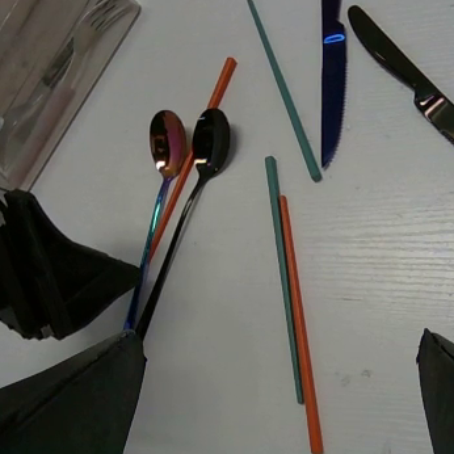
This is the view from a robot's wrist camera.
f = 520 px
the orange chopstick at column 299, row 326 camera depth - 0.36 m.
side shift to align with the dark knife at column 446, row 108 - 0.10 m to the right.
gripper tip distance to the green chopstick at column 285, row 88 - 0.31 m.
the blue knife at column 330, row 68 L/R - Right.
